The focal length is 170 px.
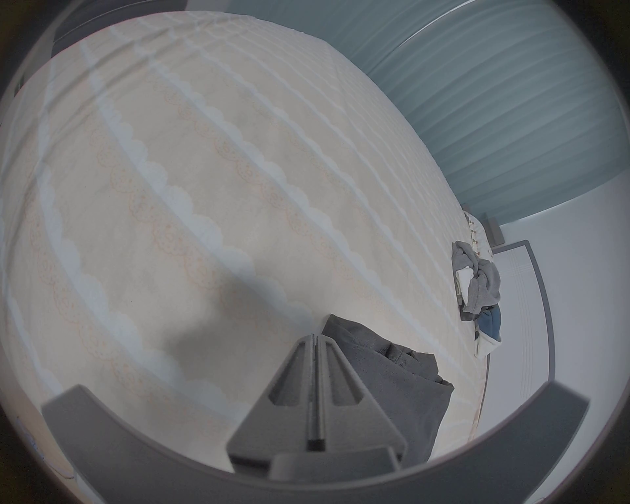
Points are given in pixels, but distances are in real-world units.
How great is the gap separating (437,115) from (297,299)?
59.76 inches

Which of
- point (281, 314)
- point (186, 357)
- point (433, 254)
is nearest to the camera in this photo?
point (186, 357)

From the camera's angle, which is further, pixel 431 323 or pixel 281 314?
pixel 431 323

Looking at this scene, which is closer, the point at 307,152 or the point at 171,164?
the point at 171,164

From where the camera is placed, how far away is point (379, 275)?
0.597 feet

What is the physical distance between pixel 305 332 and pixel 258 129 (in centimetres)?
18.6

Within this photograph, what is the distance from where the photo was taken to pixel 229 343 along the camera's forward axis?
0.088 metres

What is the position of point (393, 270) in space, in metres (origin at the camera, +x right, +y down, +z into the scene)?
(0.101, 0.023, 0.202)

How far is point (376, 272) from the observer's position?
18.1cm

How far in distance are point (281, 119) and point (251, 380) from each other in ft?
0.794

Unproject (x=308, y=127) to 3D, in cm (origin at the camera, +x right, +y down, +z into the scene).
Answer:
(-0.6, -15.7, 18.5)

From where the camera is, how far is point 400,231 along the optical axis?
9.43 inches

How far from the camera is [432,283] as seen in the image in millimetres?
270

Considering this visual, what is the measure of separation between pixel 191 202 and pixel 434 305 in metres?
0.361

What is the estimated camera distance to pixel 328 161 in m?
0.185

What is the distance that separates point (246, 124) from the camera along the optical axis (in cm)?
13.5

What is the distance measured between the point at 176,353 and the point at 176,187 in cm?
10.2

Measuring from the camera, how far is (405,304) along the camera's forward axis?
0.200 metres

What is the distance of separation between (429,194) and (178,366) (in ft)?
1.935

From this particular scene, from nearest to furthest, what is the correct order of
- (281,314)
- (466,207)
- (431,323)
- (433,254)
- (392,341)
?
(281,314), (392,341), (431,323), (433,254), (466,207)

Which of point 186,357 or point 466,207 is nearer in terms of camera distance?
point 186,357

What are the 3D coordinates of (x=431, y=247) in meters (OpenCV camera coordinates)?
(0.245, -0.009, 0.310)

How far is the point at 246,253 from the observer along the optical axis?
110mm
